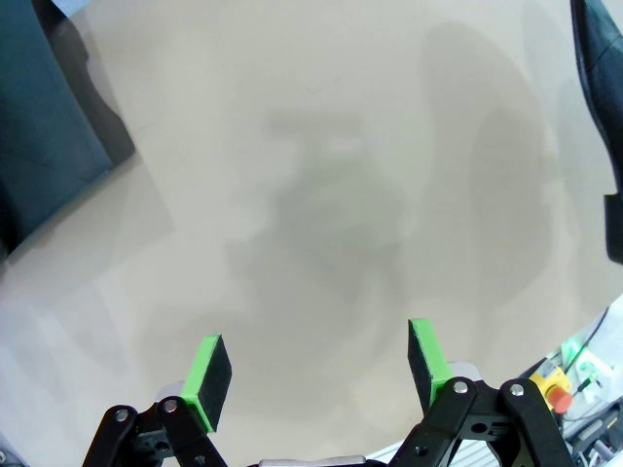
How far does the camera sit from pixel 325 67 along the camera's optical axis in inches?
11.34

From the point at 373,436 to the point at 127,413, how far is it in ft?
1.137

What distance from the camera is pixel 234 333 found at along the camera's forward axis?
0.326m

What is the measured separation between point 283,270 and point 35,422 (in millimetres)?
436

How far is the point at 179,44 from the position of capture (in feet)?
0.903

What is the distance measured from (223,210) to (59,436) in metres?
0.407

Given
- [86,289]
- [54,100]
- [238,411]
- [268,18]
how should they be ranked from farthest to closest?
[238,411] → [86,289] → [268,18] → [54,100]

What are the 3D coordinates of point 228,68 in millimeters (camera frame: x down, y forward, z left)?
(-151, 283, 75)

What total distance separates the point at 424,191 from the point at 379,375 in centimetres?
19.1

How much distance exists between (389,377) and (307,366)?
0.291 feet

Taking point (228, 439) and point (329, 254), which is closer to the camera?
point (329, 254)

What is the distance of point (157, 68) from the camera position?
278mm

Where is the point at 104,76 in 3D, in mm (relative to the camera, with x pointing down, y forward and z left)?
(-157, 274, 201)

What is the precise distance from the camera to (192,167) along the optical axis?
29.7cm

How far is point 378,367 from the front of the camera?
1.123 feet

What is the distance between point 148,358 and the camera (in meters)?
0.327

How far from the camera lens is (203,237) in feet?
1.012

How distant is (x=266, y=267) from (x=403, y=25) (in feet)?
0.859

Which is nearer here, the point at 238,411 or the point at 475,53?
the point at 475,53

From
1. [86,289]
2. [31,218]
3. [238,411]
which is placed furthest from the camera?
[238,411]

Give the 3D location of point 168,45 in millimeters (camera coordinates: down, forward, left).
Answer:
(-179, 275, 133)

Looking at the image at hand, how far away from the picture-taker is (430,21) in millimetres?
284

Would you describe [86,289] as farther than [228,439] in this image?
No
